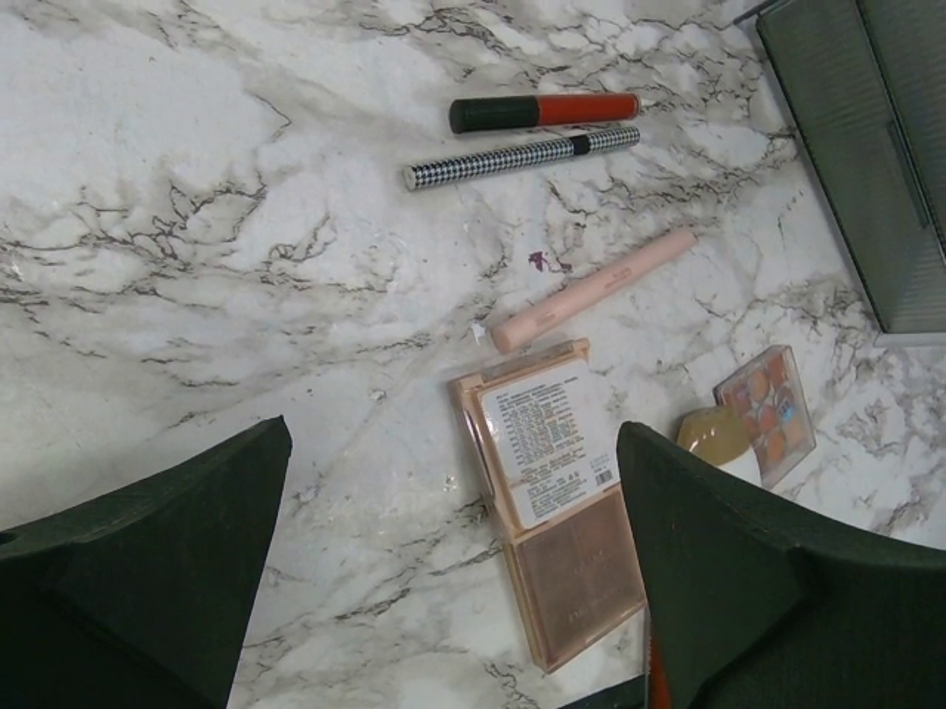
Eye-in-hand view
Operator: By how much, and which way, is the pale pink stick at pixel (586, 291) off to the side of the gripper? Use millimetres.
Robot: right by 58 mm
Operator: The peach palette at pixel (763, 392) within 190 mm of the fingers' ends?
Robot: no
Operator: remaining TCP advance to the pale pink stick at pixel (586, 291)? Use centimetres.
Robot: 11.8 cm
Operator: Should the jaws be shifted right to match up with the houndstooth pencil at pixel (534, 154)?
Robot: yes
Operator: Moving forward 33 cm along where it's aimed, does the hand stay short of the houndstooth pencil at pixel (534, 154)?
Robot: no
